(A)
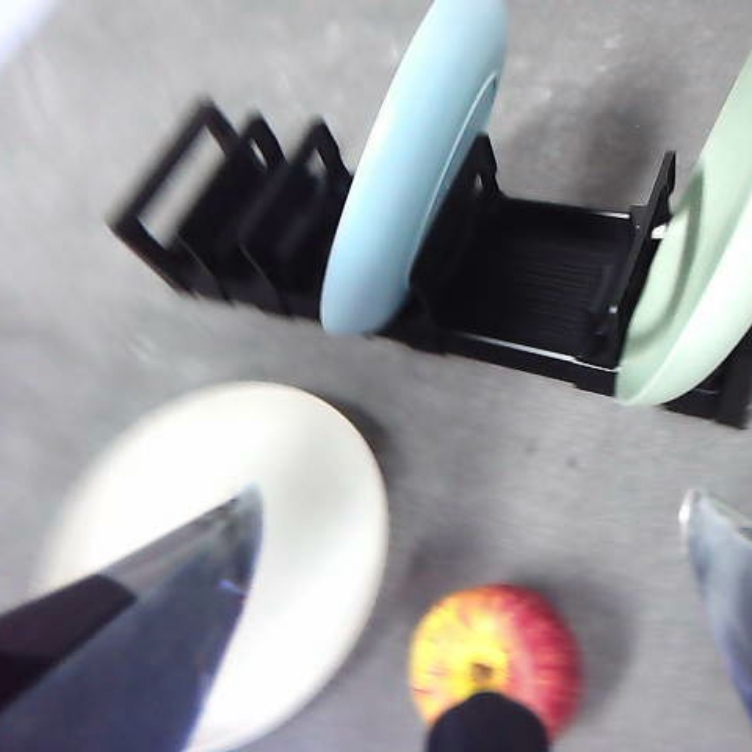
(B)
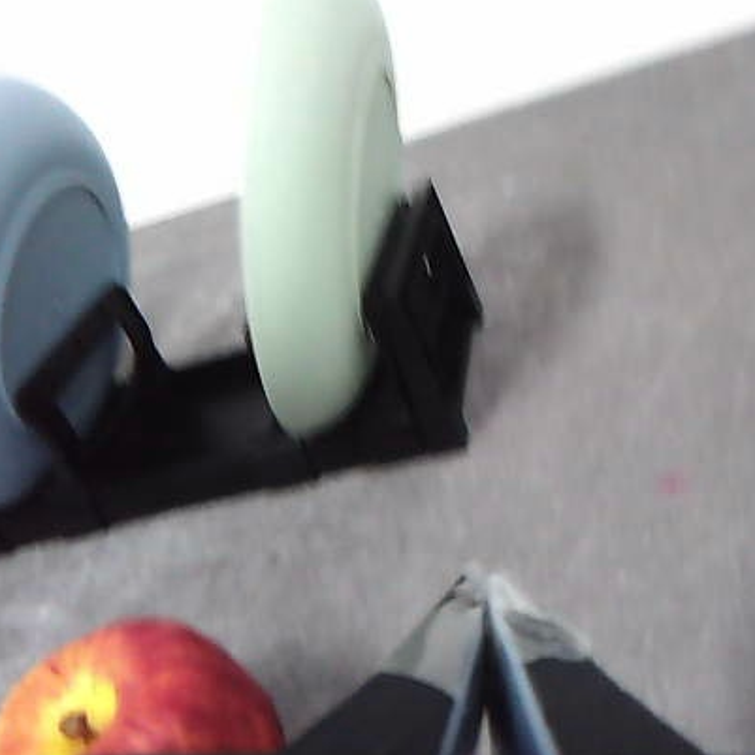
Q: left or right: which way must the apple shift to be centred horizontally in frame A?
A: Left
